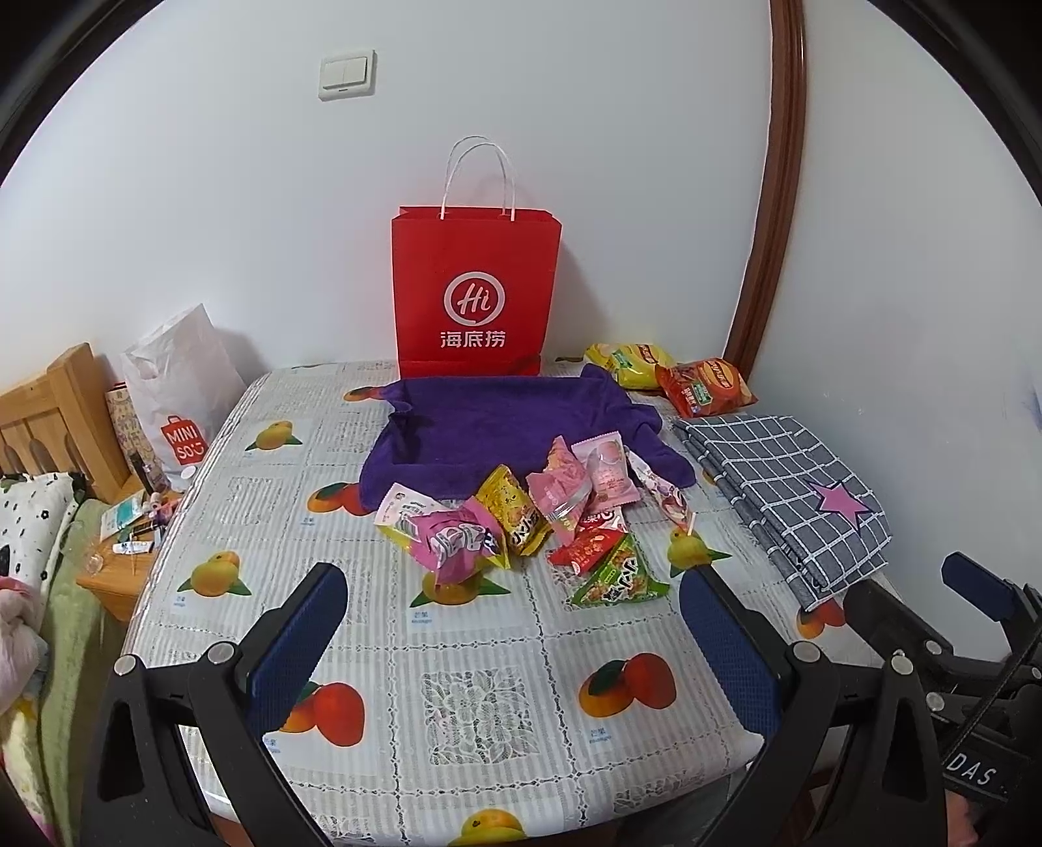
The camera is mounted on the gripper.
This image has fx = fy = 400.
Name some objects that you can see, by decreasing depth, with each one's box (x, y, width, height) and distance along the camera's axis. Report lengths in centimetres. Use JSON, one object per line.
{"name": "yellow snack bag", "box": [585, 343, 90, 47], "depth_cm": 65.3}
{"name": "red snack bag", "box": [655, 358, 102, 60], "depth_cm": 61.7}
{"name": "red paper bag", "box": [391, 136, 170, 241], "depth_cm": 52.0}
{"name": "purple towel", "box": [360, 365, 335, 145], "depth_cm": 51.0}
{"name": "pink snack bag", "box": [571, 431, 69, 80], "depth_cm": 41.2}
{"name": "pink snack bag", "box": [627, 450, 67, 84], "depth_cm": 40.8}
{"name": "red snack bag", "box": [576, 507, 52, 27], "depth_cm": 39.0}
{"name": "pink snack bag", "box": [526, 436, 67, 108], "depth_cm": 37.5}
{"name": "yellow snack bag", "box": [475, 465, 75, 91], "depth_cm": 37.0}
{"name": "folded checkered cloth", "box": [673, 414, 218, 196], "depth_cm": 36.9}
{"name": "red snack bag", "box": [548, 529, 77, 46], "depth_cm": 32.8}
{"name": "green snack bag", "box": [571, 534, 98, 73], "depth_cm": 31.4}
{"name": "pink snack bag", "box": [409, 497, 96, 87], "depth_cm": 30.6}

